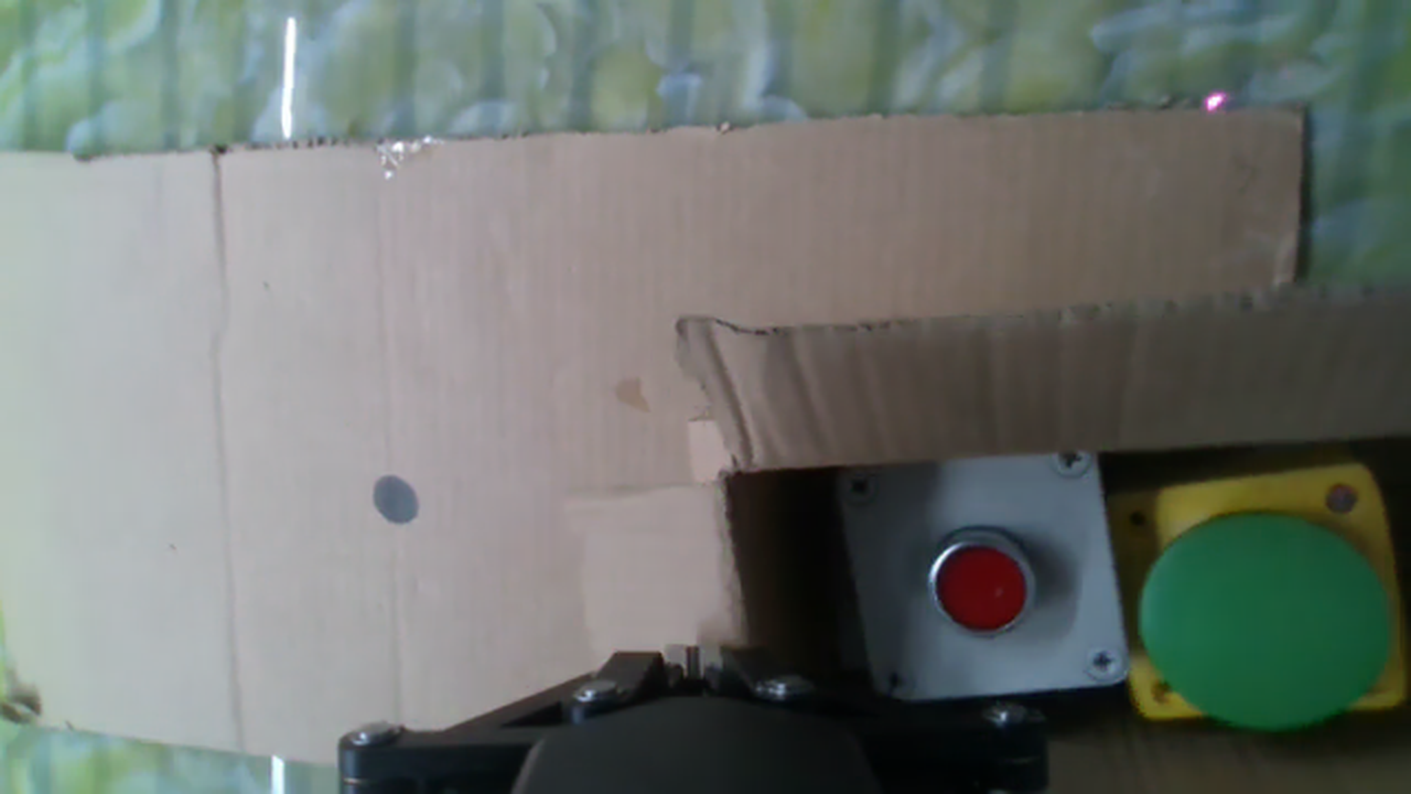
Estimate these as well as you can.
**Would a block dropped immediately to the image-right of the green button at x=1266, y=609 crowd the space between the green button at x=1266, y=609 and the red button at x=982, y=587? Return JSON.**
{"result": "no"}

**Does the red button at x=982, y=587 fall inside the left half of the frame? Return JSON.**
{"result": "no"}

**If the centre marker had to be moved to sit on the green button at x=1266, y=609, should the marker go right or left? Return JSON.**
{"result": "right"}

